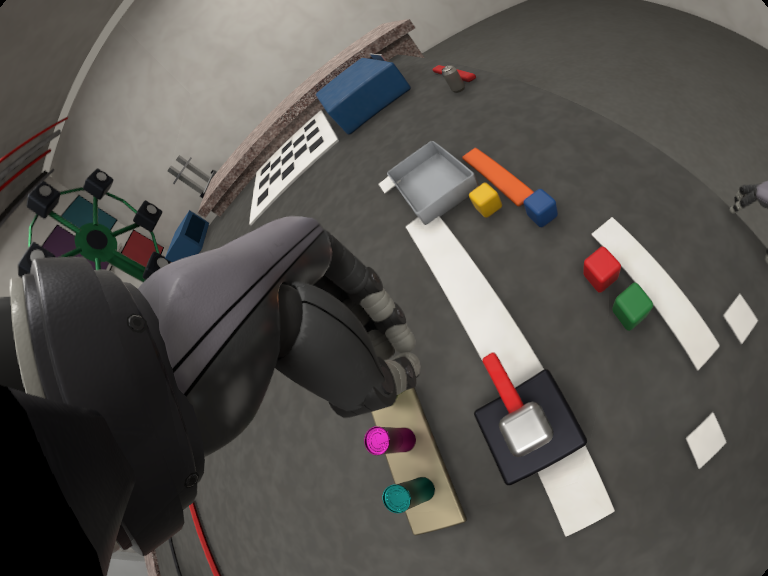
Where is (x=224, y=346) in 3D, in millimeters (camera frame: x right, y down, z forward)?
(-32, 12, 50)

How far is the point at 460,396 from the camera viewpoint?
0.45m

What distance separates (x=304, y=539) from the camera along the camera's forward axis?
0.46 meters

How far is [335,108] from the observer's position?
3.359 ft

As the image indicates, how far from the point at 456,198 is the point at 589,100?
2.02 m

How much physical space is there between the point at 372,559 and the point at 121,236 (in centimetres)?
568.2

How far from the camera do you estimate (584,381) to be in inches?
13.39

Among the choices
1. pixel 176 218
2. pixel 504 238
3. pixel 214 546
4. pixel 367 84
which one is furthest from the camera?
pixel 176 218

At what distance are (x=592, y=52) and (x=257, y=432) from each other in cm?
370.7

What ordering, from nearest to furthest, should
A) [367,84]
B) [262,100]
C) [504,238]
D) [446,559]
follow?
[446,559] → [504,238] → [367,84] → [262,100]

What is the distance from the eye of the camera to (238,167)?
65.69 inches

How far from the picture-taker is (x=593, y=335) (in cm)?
35.8

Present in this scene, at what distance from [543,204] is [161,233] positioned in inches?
234.90

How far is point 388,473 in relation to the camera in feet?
1.48

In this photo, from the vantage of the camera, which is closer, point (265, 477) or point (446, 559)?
point (446, 559)

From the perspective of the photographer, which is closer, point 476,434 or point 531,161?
point 476,434

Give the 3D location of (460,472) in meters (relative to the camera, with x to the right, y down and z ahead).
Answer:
(0.124, 0.298, 0.385)

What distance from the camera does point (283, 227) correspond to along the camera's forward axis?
97 millimetres

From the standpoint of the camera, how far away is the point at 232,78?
2944 mm

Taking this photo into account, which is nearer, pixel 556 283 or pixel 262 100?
pixel 556 283

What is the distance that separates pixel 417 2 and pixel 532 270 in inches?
190.69

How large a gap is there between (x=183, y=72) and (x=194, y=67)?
184 millimetres

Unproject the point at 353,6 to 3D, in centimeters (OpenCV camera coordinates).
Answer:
(-43.3, -399.7, 265.1)
